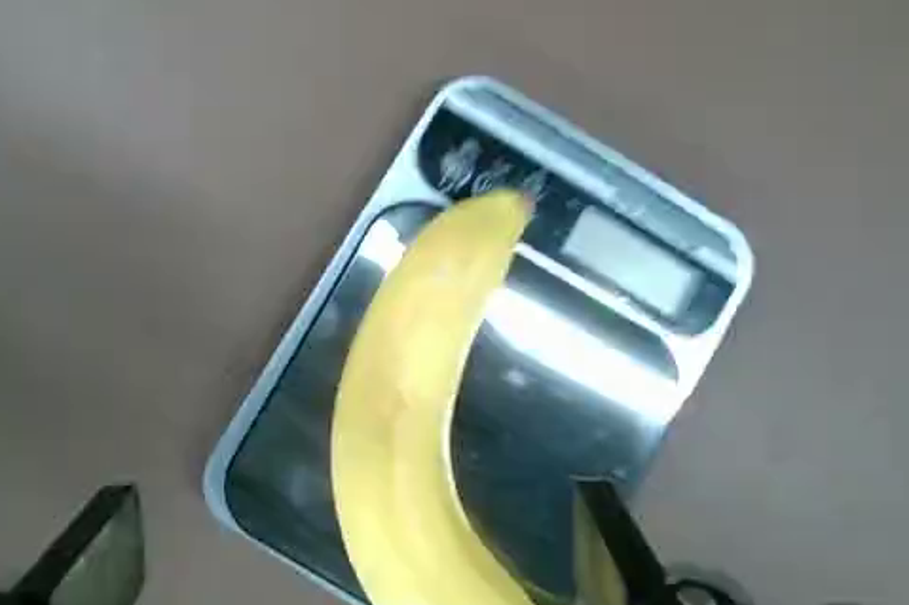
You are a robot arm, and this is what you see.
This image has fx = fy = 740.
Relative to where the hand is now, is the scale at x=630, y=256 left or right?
right
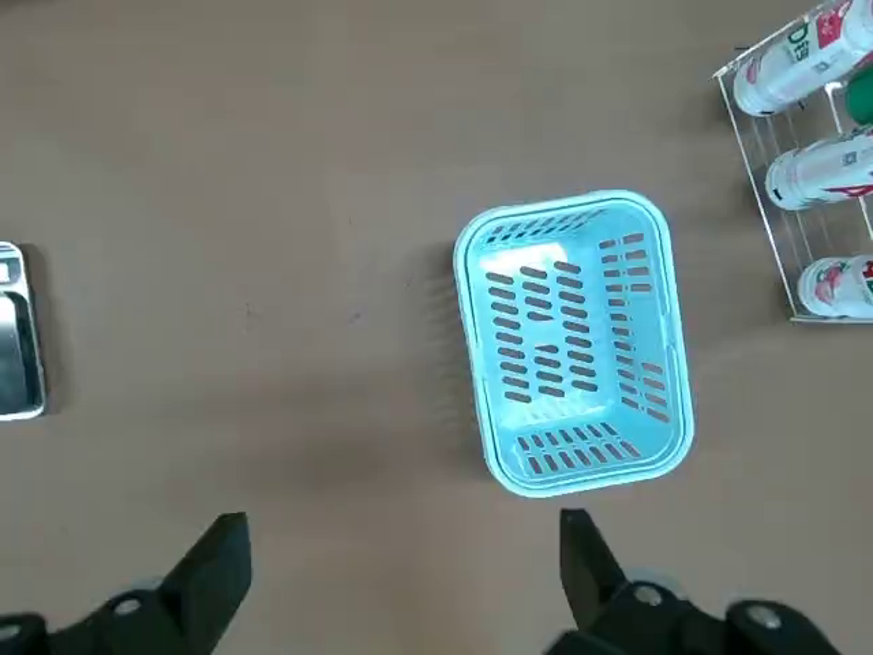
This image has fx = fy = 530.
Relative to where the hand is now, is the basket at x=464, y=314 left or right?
right
